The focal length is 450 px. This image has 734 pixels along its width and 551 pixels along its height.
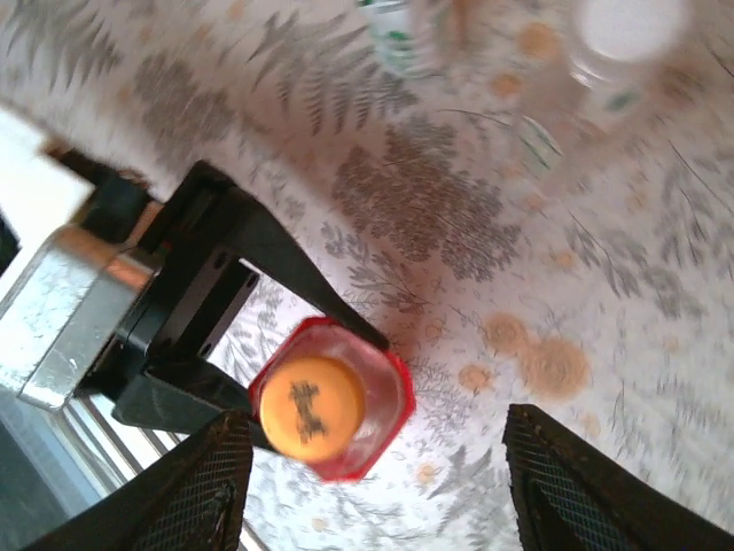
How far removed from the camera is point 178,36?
0.41 m

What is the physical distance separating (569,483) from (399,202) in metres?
0.30

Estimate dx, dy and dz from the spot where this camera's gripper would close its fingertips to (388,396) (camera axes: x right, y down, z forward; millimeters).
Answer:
(5, 12, 75)

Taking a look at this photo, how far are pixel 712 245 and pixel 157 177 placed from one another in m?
0.44

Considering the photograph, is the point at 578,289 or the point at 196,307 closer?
the point at 196,307

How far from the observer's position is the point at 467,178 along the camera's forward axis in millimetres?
338

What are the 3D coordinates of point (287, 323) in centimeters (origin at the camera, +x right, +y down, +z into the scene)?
(-6.7, 3.6, 36.8)

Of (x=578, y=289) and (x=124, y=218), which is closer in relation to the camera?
(x=124, y=218)

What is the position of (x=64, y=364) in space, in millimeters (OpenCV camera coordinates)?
(-71, 20, 103)

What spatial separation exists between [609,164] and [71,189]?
0.33 m

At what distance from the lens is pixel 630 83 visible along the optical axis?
0.18 metres

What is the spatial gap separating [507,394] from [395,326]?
3.77 inches

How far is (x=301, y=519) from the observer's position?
0.36m

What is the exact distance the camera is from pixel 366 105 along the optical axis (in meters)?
0.36

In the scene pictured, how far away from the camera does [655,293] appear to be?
303mm

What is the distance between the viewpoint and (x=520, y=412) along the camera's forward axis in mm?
87

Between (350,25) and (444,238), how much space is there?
195mm

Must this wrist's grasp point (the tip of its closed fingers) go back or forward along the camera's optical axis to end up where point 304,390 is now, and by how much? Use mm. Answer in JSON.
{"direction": "forward", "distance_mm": 30}

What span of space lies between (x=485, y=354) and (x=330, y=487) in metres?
0.16

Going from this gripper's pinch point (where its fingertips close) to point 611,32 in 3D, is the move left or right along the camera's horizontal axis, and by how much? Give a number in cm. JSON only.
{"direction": "right", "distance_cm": 9.1}

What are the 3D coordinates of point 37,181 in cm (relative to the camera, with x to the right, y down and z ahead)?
(-8.1, -2.4, 10.8)

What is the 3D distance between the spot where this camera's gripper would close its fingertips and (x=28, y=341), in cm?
8.2

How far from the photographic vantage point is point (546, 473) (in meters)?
0.07

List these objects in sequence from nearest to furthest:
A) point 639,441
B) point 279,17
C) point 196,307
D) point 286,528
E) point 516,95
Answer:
point 196,307
point 639,441
point 516,95
point 286,528
point 279,17

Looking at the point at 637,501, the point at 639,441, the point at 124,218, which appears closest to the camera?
the point at 637,501

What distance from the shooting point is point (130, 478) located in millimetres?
391

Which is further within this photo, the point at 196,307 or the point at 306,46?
the point at 306,46
